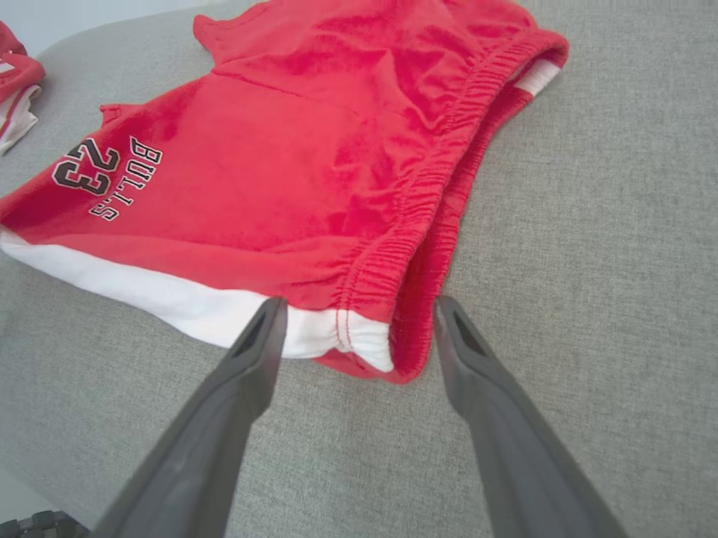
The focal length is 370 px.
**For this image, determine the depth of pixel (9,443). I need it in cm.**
21.2 centimeters

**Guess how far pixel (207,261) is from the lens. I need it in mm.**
160 millimeters

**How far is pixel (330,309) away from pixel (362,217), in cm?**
5.6 centimeters

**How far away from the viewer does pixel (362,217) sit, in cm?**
16.0 centimeters

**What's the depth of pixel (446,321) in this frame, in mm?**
92 millimeters

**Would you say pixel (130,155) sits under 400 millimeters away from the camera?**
yes

